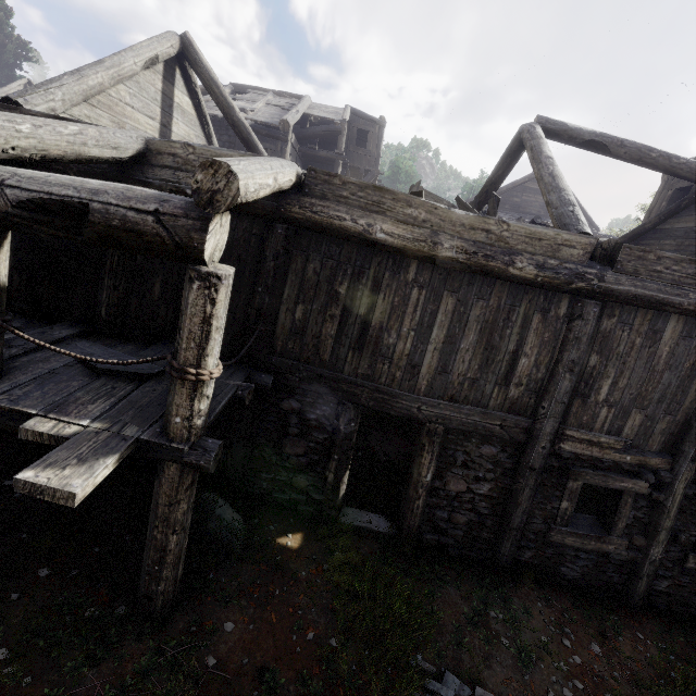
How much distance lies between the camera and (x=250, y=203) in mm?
4996

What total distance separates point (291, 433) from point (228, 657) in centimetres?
286

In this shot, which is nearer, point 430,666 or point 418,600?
point 430,666

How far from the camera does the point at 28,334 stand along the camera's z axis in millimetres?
4910

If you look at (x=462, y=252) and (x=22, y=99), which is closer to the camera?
(x=462, y=252)

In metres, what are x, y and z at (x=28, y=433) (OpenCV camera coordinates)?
(-3.05, 0.81, 3.32)

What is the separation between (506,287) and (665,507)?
183 inches

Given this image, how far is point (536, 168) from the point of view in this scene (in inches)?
289

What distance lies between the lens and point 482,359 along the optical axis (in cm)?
550

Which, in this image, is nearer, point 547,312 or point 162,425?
point 162,425

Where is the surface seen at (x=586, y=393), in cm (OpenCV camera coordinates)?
(379, 72, 552)

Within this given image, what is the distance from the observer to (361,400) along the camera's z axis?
570cm

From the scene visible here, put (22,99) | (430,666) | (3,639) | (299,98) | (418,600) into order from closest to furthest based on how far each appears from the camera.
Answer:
(3,639) < (430,666) < (418,600) < (22,99) < (299,98)

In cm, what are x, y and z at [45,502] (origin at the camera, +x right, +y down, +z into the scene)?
(-442, 226, 507)

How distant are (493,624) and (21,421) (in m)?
6.73

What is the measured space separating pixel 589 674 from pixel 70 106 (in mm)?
12290

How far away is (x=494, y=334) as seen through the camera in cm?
542

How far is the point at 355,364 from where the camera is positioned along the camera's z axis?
18.4 ft

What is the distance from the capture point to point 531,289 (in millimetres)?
5270

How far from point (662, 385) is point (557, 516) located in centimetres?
271

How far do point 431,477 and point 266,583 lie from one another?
118 inches

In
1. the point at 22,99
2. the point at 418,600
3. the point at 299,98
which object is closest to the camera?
the point at 418,600

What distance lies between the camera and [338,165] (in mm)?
19625
